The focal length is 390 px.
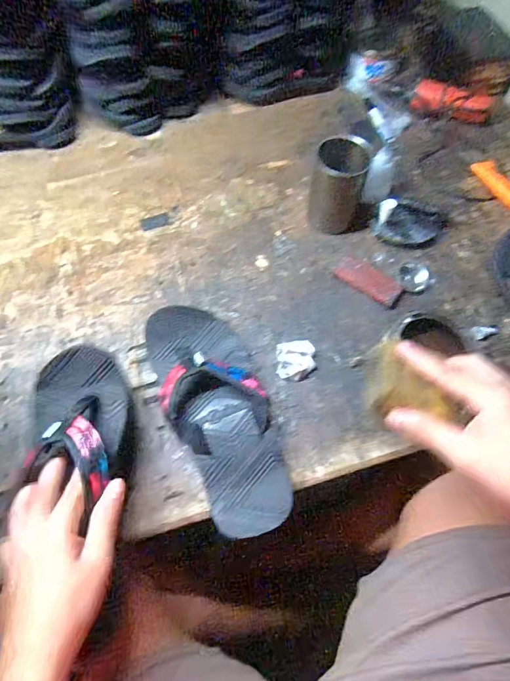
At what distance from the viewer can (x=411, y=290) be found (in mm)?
539

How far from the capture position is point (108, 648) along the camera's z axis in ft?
1.34

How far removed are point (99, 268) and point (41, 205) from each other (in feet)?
0.59

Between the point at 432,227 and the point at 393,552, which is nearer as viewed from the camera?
the point at 393,552

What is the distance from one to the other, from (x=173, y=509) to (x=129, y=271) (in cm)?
33.0

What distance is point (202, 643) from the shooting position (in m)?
0.46

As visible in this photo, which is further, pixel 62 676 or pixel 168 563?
pixel 168 563

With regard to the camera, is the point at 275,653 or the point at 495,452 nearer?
the point at 495,452

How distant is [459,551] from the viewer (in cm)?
46.5

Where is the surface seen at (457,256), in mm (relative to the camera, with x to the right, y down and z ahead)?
(295, -122, 566)

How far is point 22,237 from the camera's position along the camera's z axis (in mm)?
602

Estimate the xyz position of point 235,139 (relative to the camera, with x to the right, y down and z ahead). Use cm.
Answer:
(-3.6, -35.7, 69.1)

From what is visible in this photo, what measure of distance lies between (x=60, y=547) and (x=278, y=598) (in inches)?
12.59

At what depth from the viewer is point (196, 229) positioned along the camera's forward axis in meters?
0.60

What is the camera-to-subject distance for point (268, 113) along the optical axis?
72.5cm

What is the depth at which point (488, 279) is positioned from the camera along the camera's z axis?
54.5 cm

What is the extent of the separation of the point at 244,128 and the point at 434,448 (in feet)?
2.08

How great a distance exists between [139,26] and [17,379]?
59.5 centimetres

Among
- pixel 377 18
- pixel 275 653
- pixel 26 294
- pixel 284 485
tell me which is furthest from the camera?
pixel 377 18

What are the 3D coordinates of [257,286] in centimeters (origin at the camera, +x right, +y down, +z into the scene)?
(0.3, -7.7, 55.2)

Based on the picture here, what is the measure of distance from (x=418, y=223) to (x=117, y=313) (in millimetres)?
451

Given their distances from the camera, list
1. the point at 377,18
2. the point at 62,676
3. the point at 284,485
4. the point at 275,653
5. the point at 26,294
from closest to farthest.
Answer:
the point at 62,676
the point at 284,485
the point at 275,653
the point at 26,294
the point at 377,18

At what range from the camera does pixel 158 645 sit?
0.44 metres
